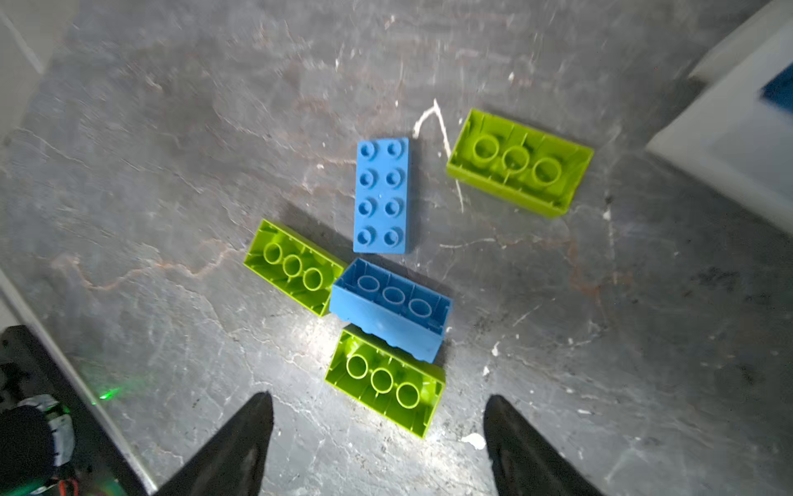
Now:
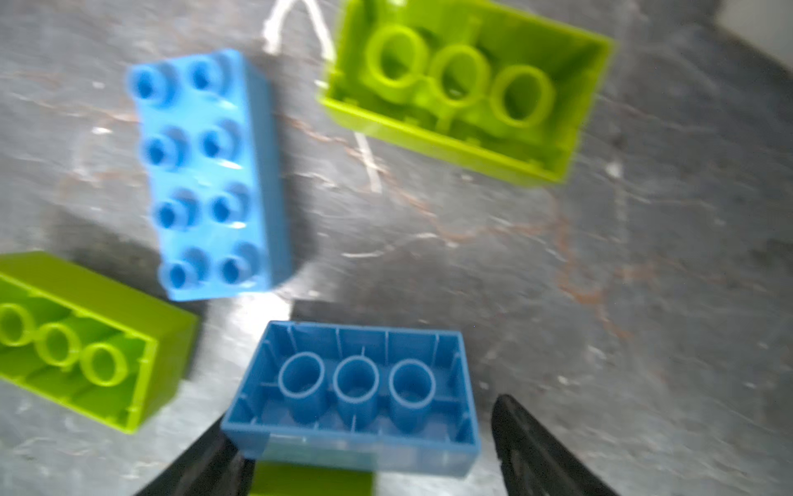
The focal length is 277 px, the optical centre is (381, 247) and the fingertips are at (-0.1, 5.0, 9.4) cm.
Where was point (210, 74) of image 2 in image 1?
[395, 148]
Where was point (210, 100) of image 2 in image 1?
[393, 159]
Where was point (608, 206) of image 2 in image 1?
[602, 235]
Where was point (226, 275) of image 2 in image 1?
[386, 240]
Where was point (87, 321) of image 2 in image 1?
[310, 256]
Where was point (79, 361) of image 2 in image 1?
[302, 275]
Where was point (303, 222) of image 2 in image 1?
[419, 224]
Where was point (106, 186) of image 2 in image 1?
[316, 194]
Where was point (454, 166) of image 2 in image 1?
[510, 203]
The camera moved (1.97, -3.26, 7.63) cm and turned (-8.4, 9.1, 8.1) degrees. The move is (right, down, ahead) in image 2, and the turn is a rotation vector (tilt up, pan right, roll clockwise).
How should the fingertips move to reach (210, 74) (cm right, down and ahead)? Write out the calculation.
Match in image 1: (395, 148)
Lens distortion: small
Corrected for the turn = (395, 148) rotated by (8.4, -9.1, -8.1) degrees = (332, 100)
Shift in x = 332 - 210 = 122 px
Pixels from centre = 332 - 381 = -49 px
Depth = (focal length × move right - pixels from centre × move ahead) / shift = (277 × 1.97 - (-49) × 7.63) / 122 = (545.69 - (-373.87)) / 122 = 919.56 / 122 = 7.5 cm
Right of the camera ≈ -4.7 cm
Down from the camera ≈ -4.4 cm
Offset = (right, down, depth) - fingertips = (-4.7, -4.4, 7.5) - (-0.1, 5.0, 9.4) = (-4.6, -9.4, -1.9) cm
Between the fingers? no
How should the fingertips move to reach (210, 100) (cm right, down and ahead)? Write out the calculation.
Match in image 1: (393, 159)
Lens distortion: small
Corrected for the turn = (393, 159) rotated by (8.4, -9.1, -8.1) degrees = (332, 113)
Shift in x = 332 - 210 = 122 px
Pixels from centre = 332 - 381 = -49 px
Depth = (focal length × move right - pixels from centre × move ahead) / shift = (277 × 1.97 - (-49) × 7.63) / 122 = (545.69 - (-373.87)) / 122 = 919.56 / 122 = 7.5 cm
Right of the camera ≈ -4.7 cm
Down from the camera ≈ -3.8 cm
Offset = (right, down, depth) - fingertips = (-4.7, -3.8, 7.5) - (-0.1, 5.0, 9.4) = (-4.6, -8.8, -1.9) cm
Between the fingers? no
